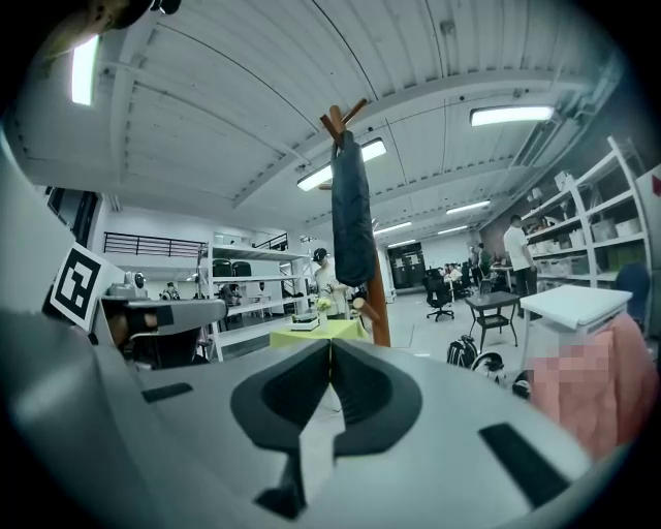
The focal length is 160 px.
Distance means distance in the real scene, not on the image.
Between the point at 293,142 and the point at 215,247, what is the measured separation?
63.00 inches

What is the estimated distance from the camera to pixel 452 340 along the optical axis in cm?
184.0

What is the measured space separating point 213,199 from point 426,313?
5122mm

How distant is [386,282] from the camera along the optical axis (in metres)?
5.519

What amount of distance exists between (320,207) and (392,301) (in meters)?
4.445

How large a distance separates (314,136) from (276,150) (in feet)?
1.680

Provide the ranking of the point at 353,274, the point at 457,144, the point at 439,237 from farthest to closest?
the point at 439,237 → the point at 457,144 → the point at 353,274

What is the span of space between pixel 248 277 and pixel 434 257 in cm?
534.3

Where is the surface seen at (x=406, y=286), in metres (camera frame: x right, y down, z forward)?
(2.778, 0.896, 5.355)

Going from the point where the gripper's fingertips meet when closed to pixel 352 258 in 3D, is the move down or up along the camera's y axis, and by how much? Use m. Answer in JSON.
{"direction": "up", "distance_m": 0.058}

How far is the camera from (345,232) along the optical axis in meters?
0.225

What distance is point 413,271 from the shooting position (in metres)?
5.222

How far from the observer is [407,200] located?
10.610 feet

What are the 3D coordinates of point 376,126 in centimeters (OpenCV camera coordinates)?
(52.1, -155.1, 140.5)

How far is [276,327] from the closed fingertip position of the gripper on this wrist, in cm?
241.0

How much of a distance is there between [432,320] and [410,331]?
0.666m

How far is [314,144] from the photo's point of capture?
144.3 cm

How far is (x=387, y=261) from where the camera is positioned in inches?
222.94

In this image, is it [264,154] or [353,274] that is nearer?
[353,274]

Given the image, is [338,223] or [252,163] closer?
[338,223]

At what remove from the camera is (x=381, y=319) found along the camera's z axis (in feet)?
0.855

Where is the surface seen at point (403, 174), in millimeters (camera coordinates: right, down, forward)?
(1236, -1507, 2309)

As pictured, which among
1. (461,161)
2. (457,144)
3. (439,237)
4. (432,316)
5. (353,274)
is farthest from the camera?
(439,237)

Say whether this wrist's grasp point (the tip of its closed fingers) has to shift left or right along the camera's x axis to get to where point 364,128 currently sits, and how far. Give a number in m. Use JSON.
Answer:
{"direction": "right", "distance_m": 0.386}

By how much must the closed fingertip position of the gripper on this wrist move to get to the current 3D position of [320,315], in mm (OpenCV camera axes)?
(-85, 432, 1264)

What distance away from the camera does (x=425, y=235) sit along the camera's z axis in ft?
15.150
